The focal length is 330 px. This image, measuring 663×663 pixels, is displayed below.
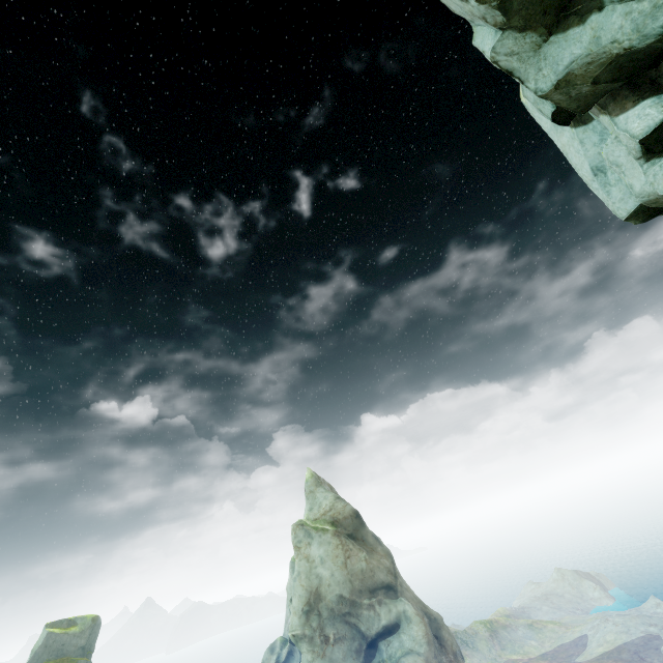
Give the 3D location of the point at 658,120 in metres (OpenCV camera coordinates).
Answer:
(5.10, -3.29, 5.17)

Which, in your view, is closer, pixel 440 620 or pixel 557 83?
pixel 557 83

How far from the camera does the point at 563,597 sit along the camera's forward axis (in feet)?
233

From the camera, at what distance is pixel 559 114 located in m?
7.16

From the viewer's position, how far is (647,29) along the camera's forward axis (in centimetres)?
444

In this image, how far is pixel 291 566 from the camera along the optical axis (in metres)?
43.5

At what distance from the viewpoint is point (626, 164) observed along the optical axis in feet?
20.1

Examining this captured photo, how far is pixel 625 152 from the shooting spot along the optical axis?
603 centimetres

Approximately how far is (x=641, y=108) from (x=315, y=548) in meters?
45.2

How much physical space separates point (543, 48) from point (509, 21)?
0.71 meters

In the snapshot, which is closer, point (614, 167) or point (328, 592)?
point (614, 167)

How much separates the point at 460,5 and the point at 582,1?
183cm

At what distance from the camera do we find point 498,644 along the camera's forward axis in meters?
54.2

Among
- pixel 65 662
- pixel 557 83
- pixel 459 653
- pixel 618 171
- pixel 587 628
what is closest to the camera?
pixel 557 83

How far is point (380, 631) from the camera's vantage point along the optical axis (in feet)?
110

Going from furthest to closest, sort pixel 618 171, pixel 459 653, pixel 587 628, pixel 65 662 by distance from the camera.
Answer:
pixel 587 628 > pixel 65 662 > pixel 459 653 > pixel 618 171

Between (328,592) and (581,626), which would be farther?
(581,626)

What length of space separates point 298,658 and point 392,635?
19.3 meters

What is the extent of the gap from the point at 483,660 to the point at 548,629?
12.8m

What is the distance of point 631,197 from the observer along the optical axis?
267 inches

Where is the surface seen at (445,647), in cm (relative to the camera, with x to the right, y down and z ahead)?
(1144, 3162, 3312)

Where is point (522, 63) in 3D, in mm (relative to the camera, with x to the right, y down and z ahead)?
(3311, -4639, 5742)

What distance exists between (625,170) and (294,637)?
4494 cm
